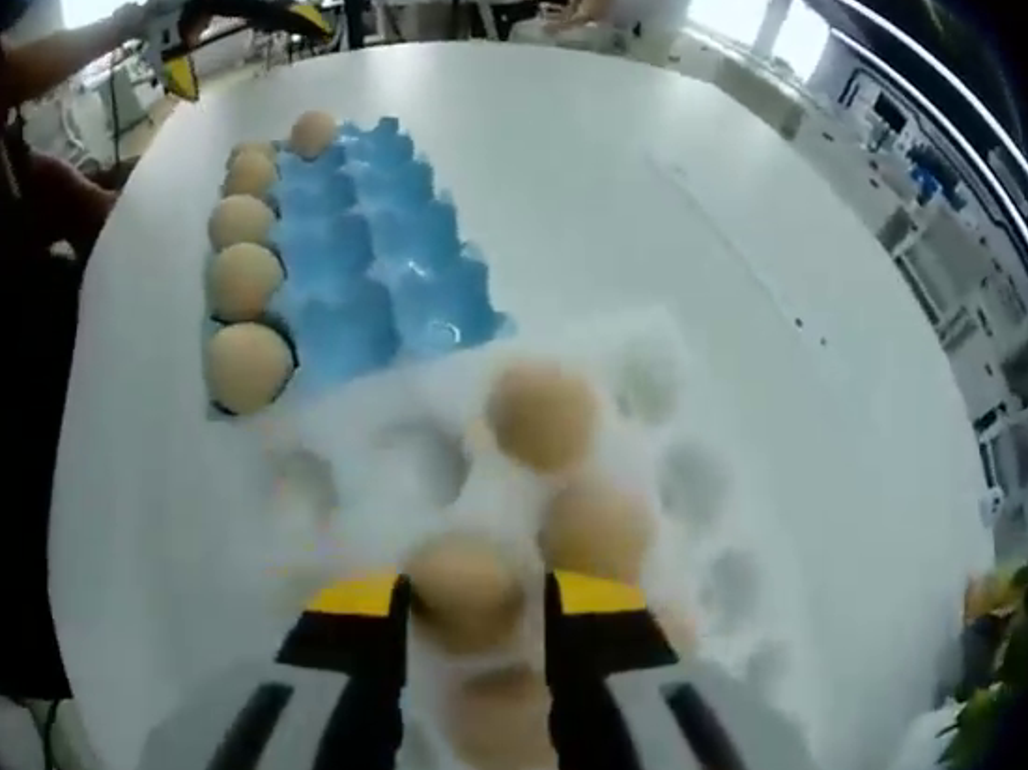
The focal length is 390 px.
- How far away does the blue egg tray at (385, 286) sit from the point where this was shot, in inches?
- Close to 6.7in.
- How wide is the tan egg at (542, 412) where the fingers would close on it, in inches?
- I'd say 1.7in.
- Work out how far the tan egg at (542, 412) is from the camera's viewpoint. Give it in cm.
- It's 13.8cm away.
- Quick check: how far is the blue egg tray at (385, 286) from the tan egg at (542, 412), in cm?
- The distance is about 9.1cm.
